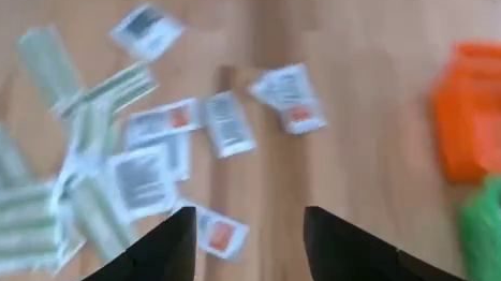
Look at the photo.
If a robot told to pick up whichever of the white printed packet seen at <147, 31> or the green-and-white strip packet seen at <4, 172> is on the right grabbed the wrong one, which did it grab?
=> the green-and-white strip packet
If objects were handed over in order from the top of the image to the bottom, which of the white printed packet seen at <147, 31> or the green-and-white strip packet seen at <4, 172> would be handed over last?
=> the green-and-white strip packet
